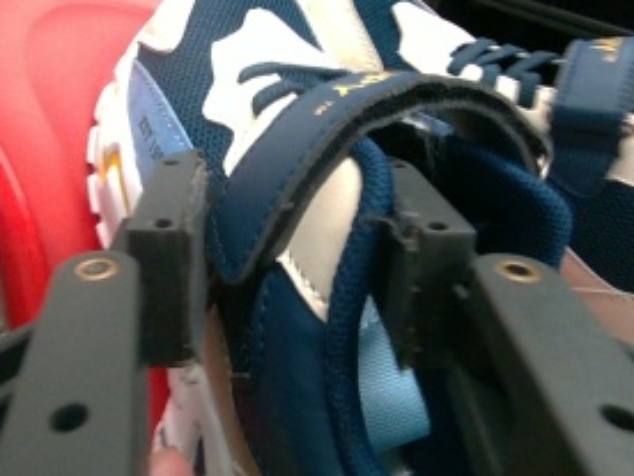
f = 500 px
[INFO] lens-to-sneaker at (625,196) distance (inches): 6.6
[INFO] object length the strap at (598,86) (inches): 2.2
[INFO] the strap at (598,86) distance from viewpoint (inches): 6.4
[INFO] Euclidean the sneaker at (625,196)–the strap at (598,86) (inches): 1.5
